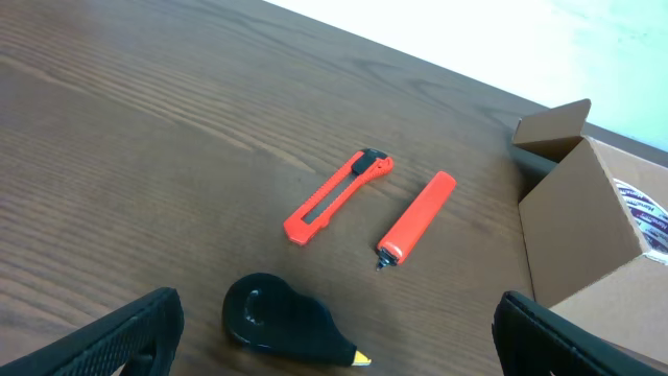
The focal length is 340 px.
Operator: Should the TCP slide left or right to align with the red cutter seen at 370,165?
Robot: right
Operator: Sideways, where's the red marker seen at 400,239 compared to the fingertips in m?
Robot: 0.048m to the right
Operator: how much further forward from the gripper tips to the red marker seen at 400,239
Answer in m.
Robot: 0.142m
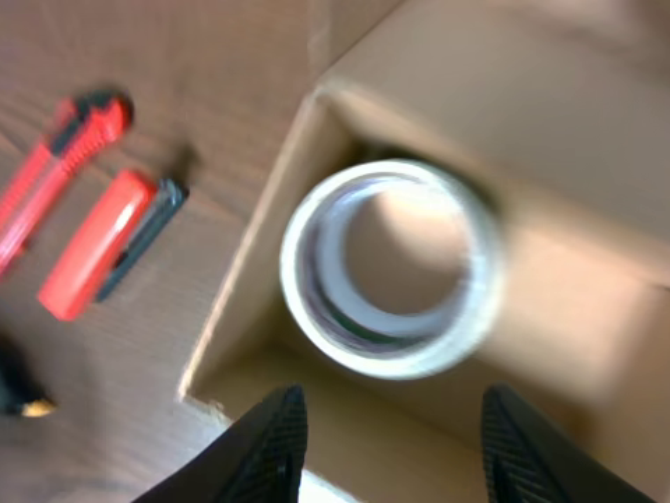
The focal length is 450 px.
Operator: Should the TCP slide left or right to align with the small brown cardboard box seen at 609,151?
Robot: right
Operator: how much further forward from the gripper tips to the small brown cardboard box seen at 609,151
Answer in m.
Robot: 0.115m
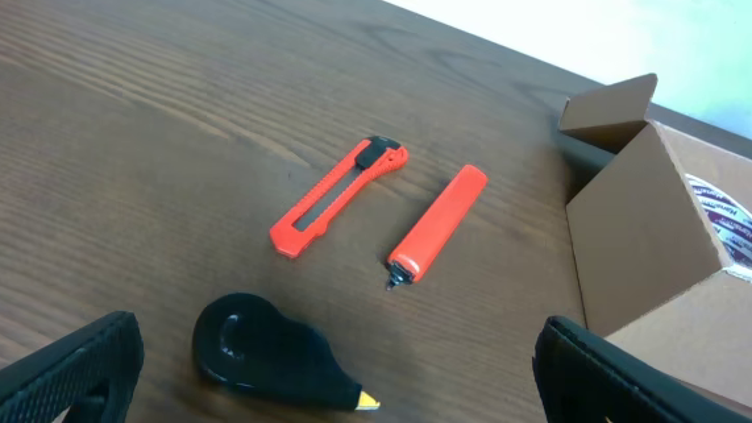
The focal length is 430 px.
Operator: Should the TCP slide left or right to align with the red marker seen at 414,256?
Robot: right
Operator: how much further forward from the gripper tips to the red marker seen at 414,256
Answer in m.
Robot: 0.139m
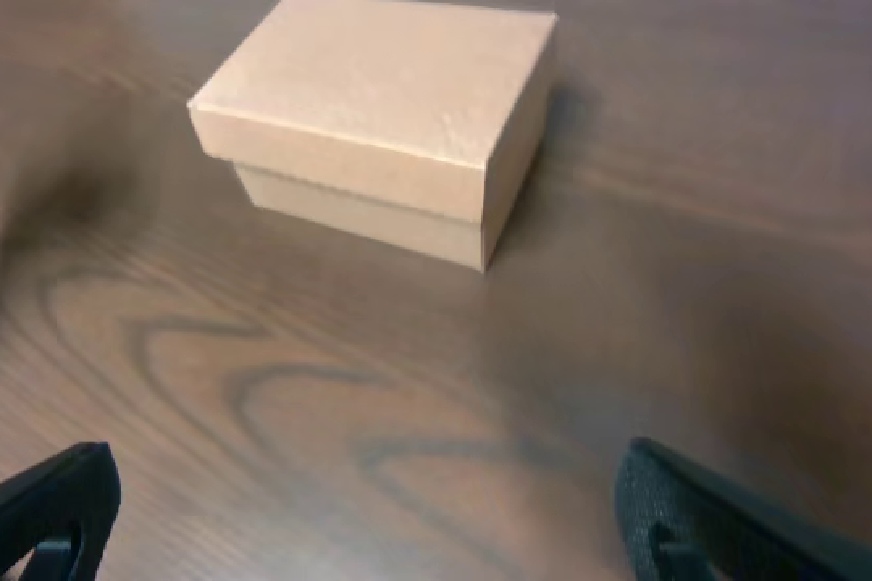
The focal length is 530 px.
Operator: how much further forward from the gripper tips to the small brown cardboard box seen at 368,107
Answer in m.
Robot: 0.240m
